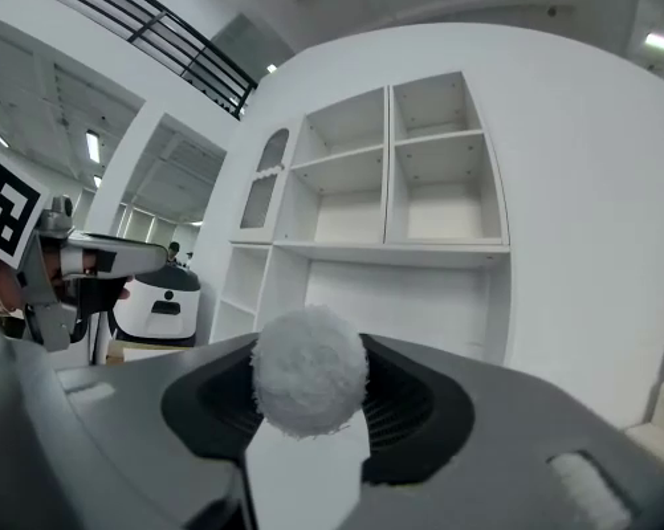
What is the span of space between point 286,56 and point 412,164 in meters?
3.771

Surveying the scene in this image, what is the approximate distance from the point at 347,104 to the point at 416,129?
0.321m

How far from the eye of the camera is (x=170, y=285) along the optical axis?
0.907 m

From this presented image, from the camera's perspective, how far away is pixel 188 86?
3.866ft

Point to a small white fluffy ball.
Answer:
(309, 372)

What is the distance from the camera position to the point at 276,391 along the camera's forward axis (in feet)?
0.265

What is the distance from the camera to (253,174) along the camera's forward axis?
2.740 ft

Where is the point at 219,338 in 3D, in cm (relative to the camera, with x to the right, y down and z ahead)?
(-49.6, 34.3, 80.5)

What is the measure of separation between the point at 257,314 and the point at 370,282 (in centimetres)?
41.7

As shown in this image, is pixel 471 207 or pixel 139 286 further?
pixel 139 286

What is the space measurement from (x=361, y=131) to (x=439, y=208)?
0.521 m

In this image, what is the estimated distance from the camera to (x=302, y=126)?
75.0 cm

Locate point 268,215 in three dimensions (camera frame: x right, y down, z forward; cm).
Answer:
(-24.1, -18.6, 71.3)

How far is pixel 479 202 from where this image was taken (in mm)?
578

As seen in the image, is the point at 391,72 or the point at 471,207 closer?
the point at 471,207

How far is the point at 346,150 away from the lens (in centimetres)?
89.3

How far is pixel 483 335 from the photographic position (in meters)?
0.523
